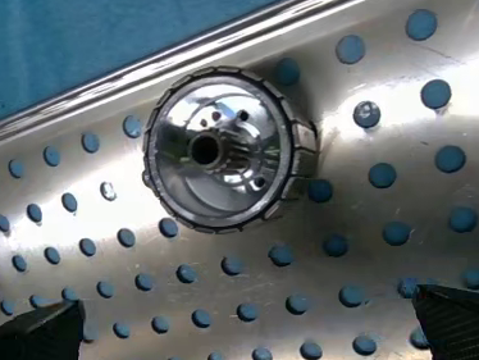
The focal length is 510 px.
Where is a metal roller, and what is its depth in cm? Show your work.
Pixel: (223, 156)
Endpoints: (164, 207), (278, 93)
Size in the image = sqrt((278 - 164)^2 + (207 - 93)^2) = 161 px
Real size ≈ 4.7 cm
Distance = focal length * real size / size in the image = 510 * 4.7 / 161 = 14.9 cm
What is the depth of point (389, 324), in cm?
15.7
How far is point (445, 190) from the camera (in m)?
0.14
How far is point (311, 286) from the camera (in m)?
0.16
